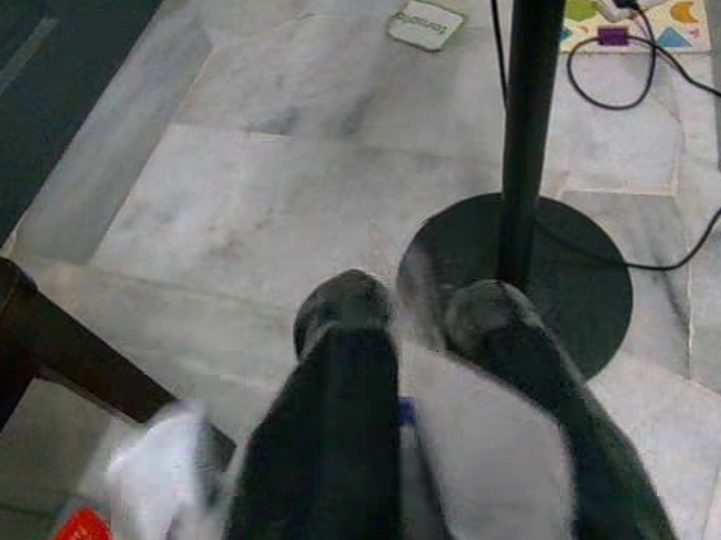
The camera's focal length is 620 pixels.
### how much further is the spot at <269, 72> than the spot at <167, 364> from the cam
Tell me briefly.
23.0 centimeters.

### In this picture, how far from the camera is the spot at <290, 131>? Tell me briefly.
About 97.4 centimeters.

### How much distance separates the camera from the spot at <381, 29>? Tell me briefly.
The depth is 105.6 centimeters.

### Say the depth of the spot at <618, 210>. Tell me briefly.
I'd say 82.1 centimeters.

